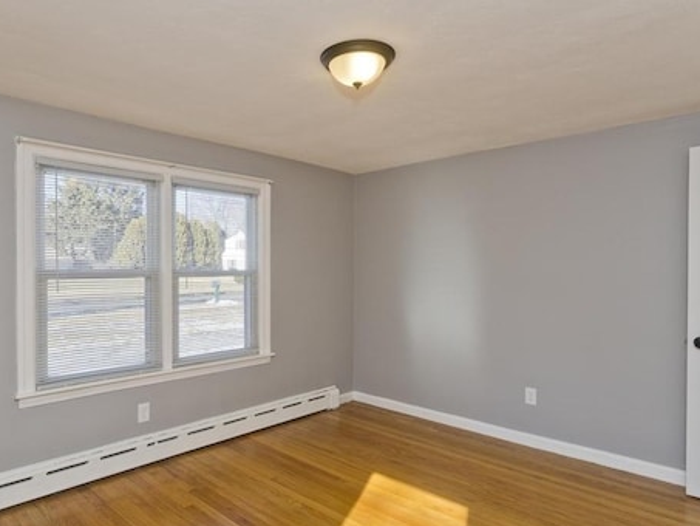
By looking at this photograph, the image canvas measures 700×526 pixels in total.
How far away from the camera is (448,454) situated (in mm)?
3623

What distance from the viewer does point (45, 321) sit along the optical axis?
276cm

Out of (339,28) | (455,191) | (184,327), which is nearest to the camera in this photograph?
(339,28)

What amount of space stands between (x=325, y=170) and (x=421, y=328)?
1.80 meters

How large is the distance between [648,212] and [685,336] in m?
0.84

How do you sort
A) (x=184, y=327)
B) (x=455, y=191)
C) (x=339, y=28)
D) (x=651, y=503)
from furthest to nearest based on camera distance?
(x=455, y=191)
(x=184, y=327)
(x=651, y=503)
(x=339, y=28)

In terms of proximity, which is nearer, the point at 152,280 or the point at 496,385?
the point at 152,280

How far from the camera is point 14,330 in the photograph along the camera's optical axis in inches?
103

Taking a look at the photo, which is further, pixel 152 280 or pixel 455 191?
pixel 455 191

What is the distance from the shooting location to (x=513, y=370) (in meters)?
3.97

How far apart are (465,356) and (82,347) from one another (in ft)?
10.1

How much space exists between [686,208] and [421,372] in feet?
7.82

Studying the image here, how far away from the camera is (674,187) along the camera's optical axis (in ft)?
10.9

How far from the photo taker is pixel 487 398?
410cm

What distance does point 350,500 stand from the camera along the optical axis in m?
2.84

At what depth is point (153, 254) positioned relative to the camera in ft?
10.9

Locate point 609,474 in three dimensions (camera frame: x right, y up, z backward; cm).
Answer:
(176, -145, -336)

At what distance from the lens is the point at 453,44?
2226 millimetres

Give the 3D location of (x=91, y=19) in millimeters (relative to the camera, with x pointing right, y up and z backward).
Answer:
(-1061, 996, -1888)

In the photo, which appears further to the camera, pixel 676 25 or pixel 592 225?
pixel 592 225

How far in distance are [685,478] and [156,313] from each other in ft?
12.1

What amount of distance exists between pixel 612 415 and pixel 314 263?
2690 mm

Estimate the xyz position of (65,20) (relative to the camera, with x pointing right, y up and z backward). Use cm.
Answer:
(-118, 100, -189)
